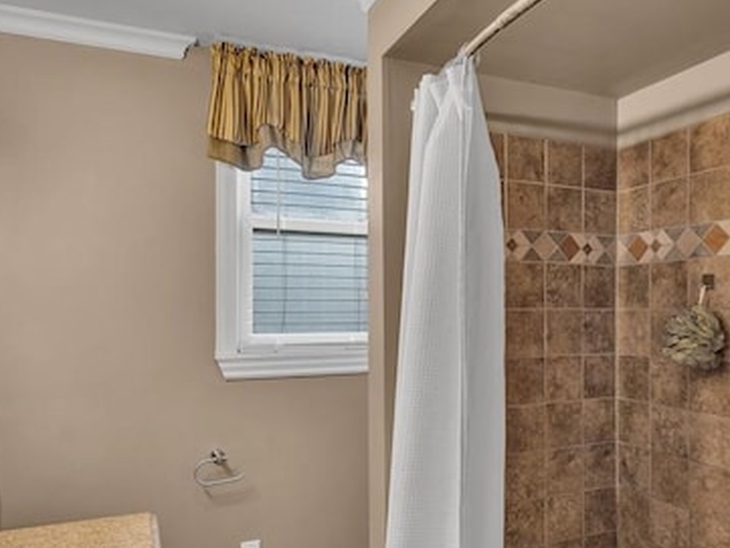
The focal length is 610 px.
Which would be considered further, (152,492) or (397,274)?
(152,492)

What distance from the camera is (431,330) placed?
141 centimetres

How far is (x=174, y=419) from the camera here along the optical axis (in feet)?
7.35

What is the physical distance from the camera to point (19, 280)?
6.97ft

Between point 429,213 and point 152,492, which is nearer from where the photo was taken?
point 429,213

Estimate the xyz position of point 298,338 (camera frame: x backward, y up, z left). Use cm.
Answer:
(-239, -26, 25)

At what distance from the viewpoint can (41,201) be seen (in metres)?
2.16

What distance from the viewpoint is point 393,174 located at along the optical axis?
1.78m

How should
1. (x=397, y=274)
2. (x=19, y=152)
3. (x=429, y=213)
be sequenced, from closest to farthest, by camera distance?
(x=429, y=213), (x=397, y=274), (x=19, y=152)

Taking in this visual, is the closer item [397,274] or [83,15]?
[397,274]

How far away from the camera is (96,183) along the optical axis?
2214mm

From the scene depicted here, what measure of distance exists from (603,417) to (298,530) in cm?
125

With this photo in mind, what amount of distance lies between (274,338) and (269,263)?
0.95ft

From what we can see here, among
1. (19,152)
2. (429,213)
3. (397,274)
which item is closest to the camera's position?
(429,213)

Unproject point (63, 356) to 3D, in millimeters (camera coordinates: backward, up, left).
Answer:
(-2149, -287, 1009)

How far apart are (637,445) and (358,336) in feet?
3.70

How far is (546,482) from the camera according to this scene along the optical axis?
196cm

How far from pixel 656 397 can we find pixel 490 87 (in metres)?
1.17

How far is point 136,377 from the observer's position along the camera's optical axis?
2.21 m

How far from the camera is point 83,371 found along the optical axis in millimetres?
2166

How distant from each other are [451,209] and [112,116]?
1.42 meters

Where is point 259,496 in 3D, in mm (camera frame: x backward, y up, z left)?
(-2314, -852, 394)

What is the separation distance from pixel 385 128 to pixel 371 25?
351mm
